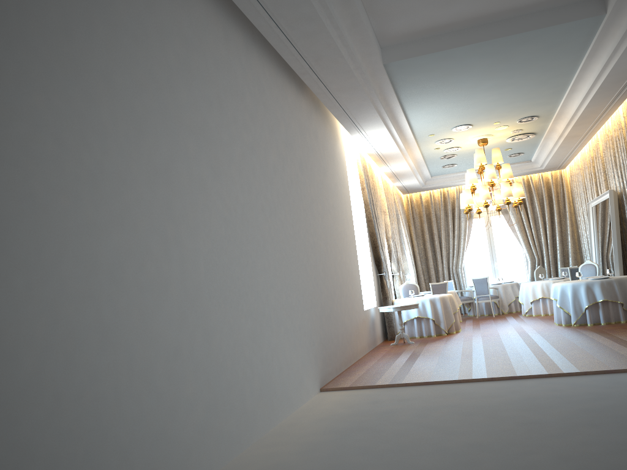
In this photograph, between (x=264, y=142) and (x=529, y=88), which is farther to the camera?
(x=529, y=88)

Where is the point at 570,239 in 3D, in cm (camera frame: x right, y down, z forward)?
(775, 14, 1633)

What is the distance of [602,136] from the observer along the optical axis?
12411 mm

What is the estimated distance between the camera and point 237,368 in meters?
4.68

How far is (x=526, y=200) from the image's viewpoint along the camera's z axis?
55.3 ft

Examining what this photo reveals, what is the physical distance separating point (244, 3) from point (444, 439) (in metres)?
4.32

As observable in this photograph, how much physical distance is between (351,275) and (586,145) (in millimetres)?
8207

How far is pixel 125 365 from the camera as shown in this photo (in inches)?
127

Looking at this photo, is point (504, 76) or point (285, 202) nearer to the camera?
point (285, 202)

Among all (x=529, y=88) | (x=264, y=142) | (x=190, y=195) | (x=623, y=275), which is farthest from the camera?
(x=623, y=275)

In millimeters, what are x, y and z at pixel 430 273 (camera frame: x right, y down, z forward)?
(3742, 1228, 17419)

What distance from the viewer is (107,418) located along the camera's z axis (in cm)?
301

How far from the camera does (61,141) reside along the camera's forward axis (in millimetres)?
2968

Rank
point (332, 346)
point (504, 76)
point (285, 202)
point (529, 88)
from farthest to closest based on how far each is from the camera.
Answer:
point (529, 88) → point (504, 76) → point (332, 346) → point (285, 202)

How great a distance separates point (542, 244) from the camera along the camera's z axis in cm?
1657

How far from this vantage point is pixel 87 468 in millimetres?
2816

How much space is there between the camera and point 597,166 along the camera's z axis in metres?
13.1

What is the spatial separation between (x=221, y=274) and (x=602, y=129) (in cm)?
1077

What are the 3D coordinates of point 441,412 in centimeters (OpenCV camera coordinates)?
(120, 167, 509)

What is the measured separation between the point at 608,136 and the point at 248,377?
413 inches

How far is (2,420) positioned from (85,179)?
1356 millimetres

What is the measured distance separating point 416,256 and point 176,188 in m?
14.2

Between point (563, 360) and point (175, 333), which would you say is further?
point (563, 360)
